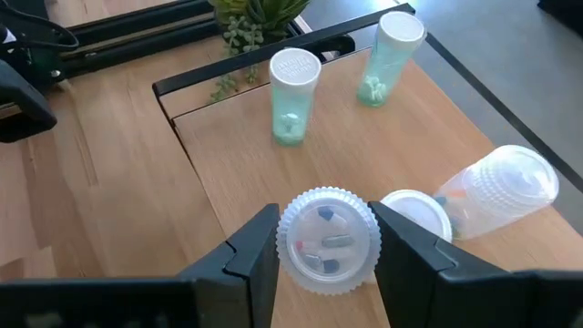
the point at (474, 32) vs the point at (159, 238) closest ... The point at (159, 238)
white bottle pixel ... (496, 186)
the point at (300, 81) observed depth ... 14.7 centimeters
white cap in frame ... True
